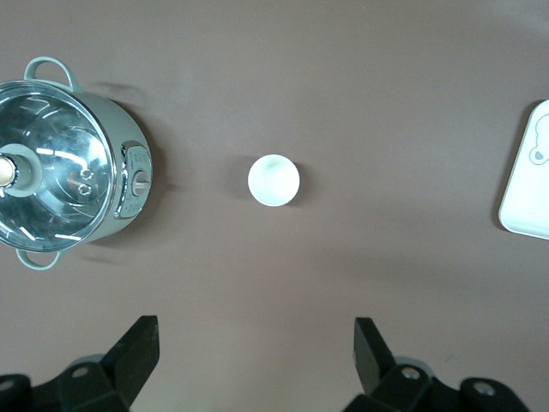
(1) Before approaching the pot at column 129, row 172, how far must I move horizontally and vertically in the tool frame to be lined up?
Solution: Left by 20.6 centimeters and up by 8.9 centimeters.
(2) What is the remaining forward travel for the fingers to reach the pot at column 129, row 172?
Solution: Roughly 33.0 centimeters.
